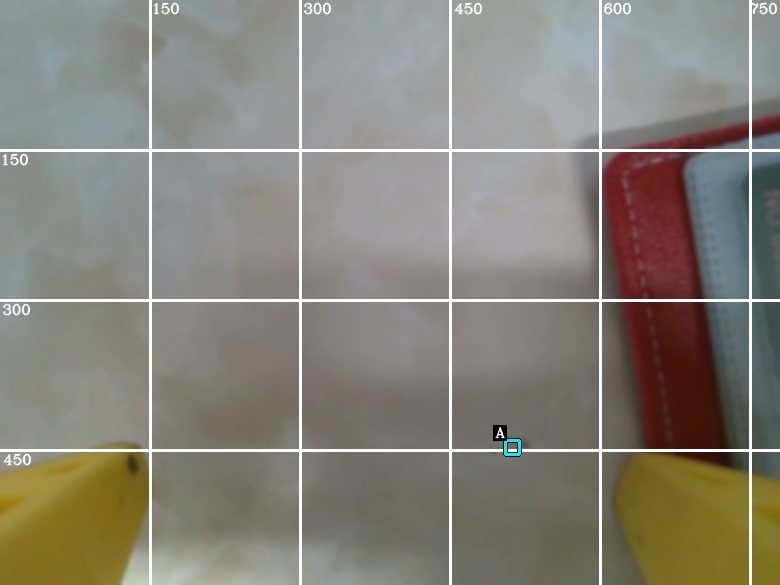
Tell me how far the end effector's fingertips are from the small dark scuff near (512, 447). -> 2.5 centimetres
